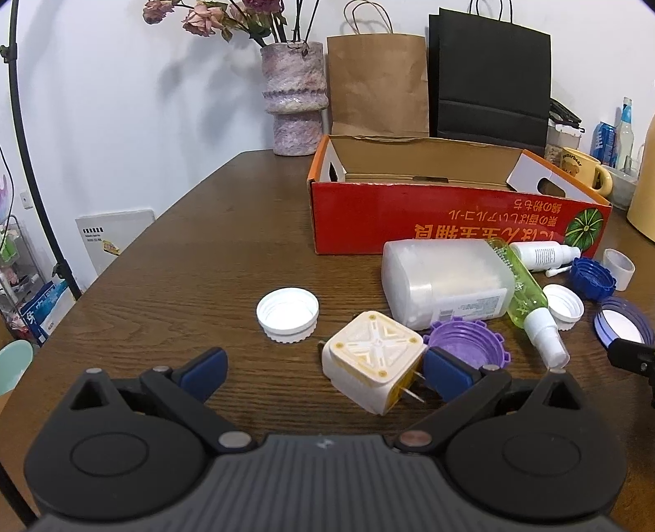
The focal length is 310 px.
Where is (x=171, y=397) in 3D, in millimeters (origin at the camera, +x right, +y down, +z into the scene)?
(-44, 36, 73)

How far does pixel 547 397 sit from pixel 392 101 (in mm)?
621

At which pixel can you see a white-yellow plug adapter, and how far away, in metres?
(372, 363), 0.144 metres

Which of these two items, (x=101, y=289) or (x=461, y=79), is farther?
(x=461, y=79)

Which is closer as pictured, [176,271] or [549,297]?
[549,297]

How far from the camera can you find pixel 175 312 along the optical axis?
227mm

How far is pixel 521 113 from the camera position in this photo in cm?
48.3

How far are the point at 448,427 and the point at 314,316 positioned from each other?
0.14 metres

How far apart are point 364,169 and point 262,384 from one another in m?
0.37

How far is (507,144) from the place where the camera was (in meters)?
0.53

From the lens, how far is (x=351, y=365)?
0.469 feet

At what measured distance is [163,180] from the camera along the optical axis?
2.582 ft

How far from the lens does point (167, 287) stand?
25.6 centimetres

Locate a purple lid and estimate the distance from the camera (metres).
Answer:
(467,343), 0.169 metres

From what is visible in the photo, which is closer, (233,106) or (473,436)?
(473,436)

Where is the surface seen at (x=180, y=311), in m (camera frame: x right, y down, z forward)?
(-0.119, 0.037, 0.228)

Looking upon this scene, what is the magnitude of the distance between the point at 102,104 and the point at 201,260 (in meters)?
0.82

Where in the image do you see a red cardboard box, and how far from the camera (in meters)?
[453,221], 0.253 meters

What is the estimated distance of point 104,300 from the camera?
241mm

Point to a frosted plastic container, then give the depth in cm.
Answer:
[446, 279], 18.5 cm

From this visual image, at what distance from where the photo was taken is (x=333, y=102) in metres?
0.60

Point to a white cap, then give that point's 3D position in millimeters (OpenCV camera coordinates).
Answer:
(287, 314), at (-26, 32, 199)
